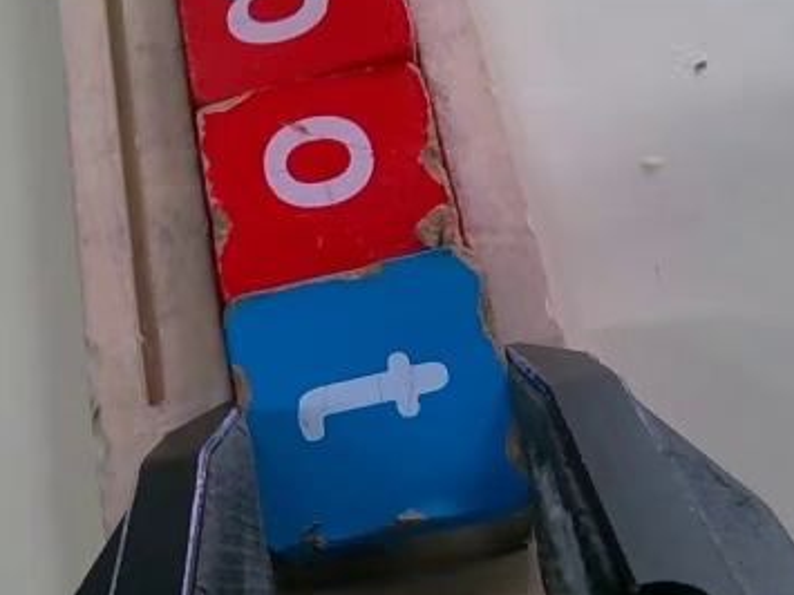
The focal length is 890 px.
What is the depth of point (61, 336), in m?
0.13
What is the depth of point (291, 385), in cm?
10.1
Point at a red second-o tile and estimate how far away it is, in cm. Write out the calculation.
Pixel: (325, 184)
Edge pixels: (211, 203), (437, 148)
Size in the image = sqrt((437 - 211)**2 + (203 - 148)**2) = 233 px
True size ~ 3.0 cm
Depth = focal length * true size / size in the image = 890 * 3.0 / 233 = 11.5 cm
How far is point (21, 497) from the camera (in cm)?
12.4
